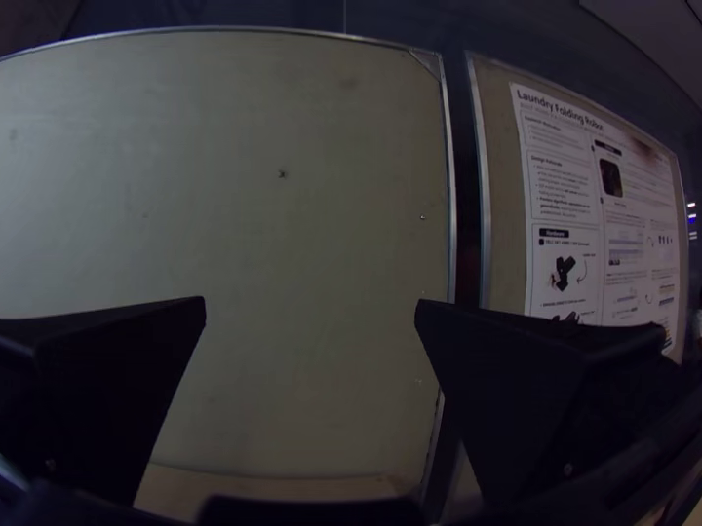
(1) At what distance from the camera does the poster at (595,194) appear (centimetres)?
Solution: 81.0 centimetres.
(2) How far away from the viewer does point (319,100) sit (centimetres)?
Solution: 68.0 centimetres.
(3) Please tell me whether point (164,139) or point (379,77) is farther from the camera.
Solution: Point (379,77).
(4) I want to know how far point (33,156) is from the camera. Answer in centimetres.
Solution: 52.7 centimetres.
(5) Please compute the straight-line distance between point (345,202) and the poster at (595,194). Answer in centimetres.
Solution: 77.8 centimetres.
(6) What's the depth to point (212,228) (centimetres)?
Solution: 62.5 centimetres.
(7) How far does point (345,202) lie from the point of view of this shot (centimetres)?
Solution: 68.1 centimetres.
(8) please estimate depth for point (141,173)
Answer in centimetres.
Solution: 59.6 centimetres.
